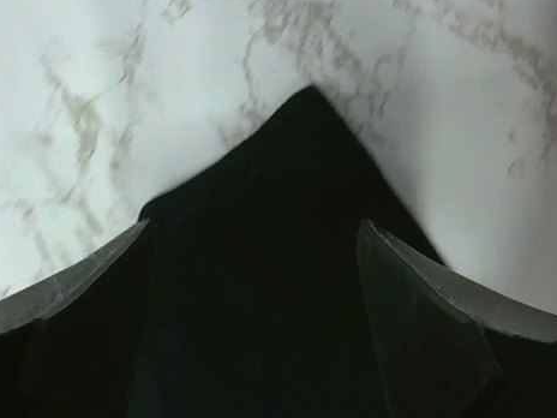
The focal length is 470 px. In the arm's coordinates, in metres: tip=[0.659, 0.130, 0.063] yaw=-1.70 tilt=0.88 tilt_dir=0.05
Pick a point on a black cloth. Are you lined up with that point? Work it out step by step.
Black cloth: at (256, 364)
Spot straight below the gripper: (269, 226)
Gap right in the image ≈ -0.005 m
Gap up in the image ≈ -0.053 m
Image right, in the arm's axes = (cos(yaw), sin(yaw)) = (cos(-1.70), sin(-1.70)) = (-0.129, -0.992)
Image up, in the arm's axes = (-sin(yaw), cos(yaw)) = (0.992, -0.129)
Move = gap right × image right + gap up × image up = -0.005 × (-0.129, -0.992) + (-0.053) × (0.992, -0.129) = (-0.052, 0.012) m
New position = tip + move = (0.659, 0.130) + (-0.052, 0.012) = (0.607, 0.142) m
Distance to move = √((-0.052)² + 0.012²) = 0.053 m
Lined up (within 0.02 m)? 0.053 ≥ 0.02, so no
